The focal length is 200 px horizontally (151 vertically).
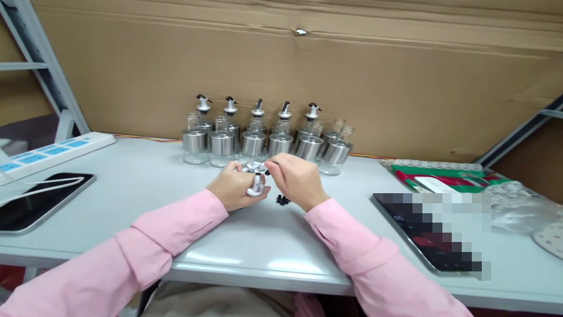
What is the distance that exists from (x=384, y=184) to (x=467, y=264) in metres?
0.198

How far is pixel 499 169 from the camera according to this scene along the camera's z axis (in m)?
0.669

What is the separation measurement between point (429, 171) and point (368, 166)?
153 mm

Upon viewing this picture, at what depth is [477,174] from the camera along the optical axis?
600 millimetres

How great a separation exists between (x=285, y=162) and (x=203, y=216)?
0.148 metres

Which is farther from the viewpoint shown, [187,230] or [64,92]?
[64,92]

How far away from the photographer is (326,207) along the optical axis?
0.289 meters

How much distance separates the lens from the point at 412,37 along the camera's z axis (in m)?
0.399

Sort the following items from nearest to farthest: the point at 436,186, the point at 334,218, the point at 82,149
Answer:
the point at 334,218 → the point at 82,149 → the point at 436,186

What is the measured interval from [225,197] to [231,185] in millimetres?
25

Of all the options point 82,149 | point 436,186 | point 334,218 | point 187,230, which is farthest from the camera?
point 436,186

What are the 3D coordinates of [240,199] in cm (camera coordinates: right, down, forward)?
(-6.2, 7.8, 29.0)

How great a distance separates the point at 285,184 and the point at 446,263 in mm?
265

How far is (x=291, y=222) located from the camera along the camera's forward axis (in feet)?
1.093

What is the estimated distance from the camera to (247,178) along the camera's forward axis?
0.942 ft

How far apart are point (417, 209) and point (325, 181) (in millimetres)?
169

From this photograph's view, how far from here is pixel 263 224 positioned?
32.1 cm

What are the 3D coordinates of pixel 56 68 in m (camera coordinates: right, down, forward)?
(-0.500, -0.263, 0.356)

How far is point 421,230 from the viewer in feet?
1.172

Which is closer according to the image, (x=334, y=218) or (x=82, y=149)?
(x=334, y=218)

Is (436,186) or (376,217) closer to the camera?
(376,217)

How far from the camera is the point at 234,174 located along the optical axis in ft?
0.966

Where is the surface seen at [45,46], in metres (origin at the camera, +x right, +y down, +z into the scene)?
(-0.491, -0.306, 0.325)
